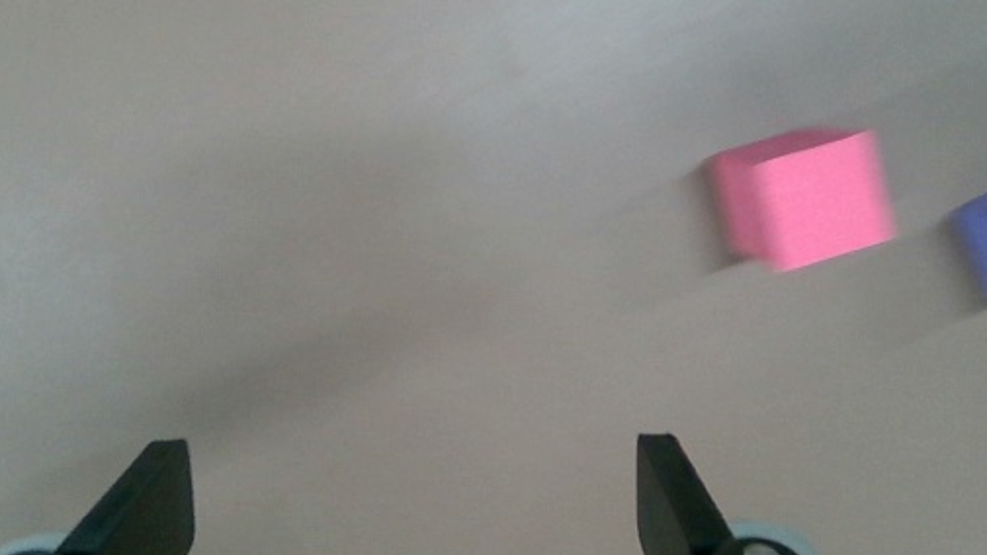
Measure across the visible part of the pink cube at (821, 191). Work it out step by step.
True span ≈ 9.2 cm
Edge pixels: (717, 221), (883, 174)
Span in pixels = √((883 - 717)² + (221 - 174)²) = 173 px
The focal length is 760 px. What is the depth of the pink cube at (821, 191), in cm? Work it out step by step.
Distance = focal length · true span / span in pixels = 760 · 9.2 / 173 = 40.4 cm
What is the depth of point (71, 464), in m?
0.436
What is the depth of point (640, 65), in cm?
43.4
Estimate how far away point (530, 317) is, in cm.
44.3
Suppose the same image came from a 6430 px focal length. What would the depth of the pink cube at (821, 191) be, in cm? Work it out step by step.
Distance = focal length · true span / span in pixels = 6430 · 9.2 / 173 = 341.9 cm
